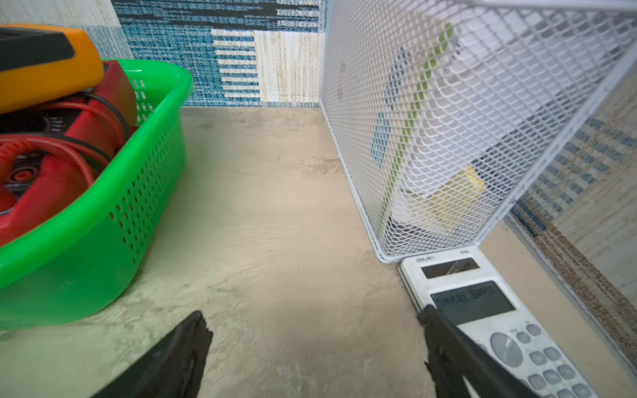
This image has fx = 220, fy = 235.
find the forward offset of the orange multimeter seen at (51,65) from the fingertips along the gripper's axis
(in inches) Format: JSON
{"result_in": 3.7}
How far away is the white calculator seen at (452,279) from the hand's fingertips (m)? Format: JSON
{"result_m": 0.144}
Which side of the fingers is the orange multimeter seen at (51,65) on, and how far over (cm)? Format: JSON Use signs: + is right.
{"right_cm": -16.5}
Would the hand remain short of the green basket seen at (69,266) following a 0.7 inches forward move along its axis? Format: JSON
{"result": true}
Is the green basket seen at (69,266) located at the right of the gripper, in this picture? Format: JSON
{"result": false}
